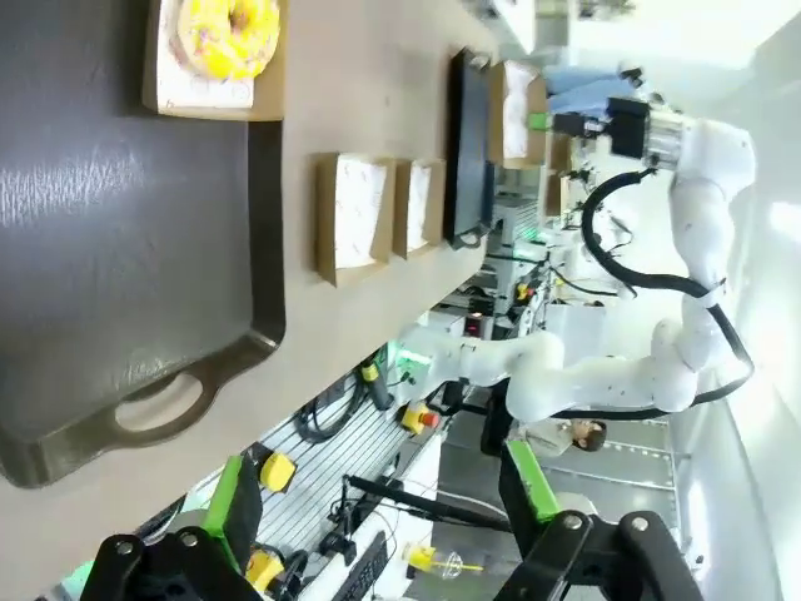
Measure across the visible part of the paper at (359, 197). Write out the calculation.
Real span ≈ 13.5 cm
Edge pixels: (358, 266), (361, 160)
Span in pixels = √((361 - 358)² + (266 - 160)²) = 106 px
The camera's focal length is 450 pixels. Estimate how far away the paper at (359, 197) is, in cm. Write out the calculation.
Distance from the camera = focal length × real span / span in pixels = 450 × 13.5 / 106 = 57.3 cm
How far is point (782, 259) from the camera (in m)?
2.518
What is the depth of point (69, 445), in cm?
24.1
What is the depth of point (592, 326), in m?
2.771
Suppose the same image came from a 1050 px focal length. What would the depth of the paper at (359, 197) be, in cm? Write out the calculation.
Distance from the camera = focal length × real span / span in pixels = 1050 × 13.5 / 106 = 133.7 cm
